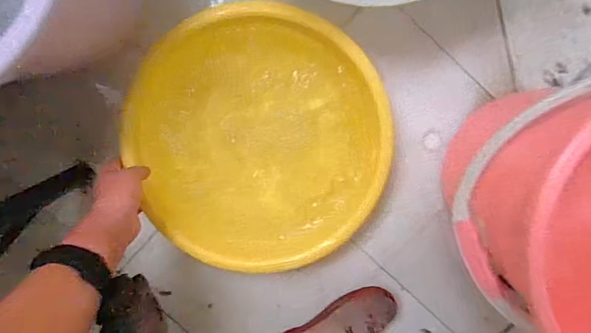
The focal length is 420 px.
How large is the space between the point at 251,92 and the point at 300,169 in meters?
0.128

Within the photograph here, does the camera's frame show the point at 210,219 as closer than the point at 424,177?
Yes

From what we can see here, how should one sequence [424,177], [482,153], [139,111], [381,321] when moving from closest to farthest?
1. [482,153]
2. [139,111]
3. [381,321]
4. [424,177]

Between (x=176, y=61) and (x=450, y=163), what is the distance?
0.433 m

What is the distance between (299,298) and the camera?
69.4 centimetres

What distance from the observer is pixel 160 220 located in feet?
1.795

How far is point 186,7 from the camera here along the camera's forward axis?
23.97 inches

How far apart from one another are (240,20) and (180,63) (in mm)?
95

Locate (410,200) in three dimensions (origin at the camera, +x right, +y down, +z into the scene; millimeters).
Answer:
(183, 54, 702)

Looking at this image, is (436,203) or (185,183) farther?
(436,203)

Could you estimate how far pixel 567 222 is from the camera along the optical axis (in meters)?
0.631

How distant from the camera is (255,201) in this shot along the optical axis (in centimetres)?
59.5

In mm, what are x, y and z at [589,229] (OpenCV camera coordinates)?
(394, 83, 616)

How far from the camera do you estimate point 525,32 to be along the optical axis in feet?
2.043

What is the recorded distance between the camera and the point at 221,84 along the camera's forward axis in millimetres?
553

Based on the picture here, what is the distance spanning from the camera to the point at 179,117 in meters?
0.547

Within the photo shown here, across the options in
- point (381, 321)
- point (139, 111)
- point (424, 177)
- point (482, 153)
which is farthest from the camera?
point (424, 177)

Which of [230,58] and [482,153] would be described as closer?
[482,153]

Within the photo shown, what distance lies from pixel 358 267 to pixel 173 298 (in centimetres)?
30.7

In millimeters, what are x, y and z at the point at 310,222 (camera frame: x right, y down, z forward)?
(19, 77, 594)

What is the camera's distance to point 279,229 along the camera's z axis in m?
0.595

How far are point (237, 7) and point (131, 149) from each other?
0.746ft

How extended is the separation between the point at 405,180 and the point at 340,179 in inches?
6.44
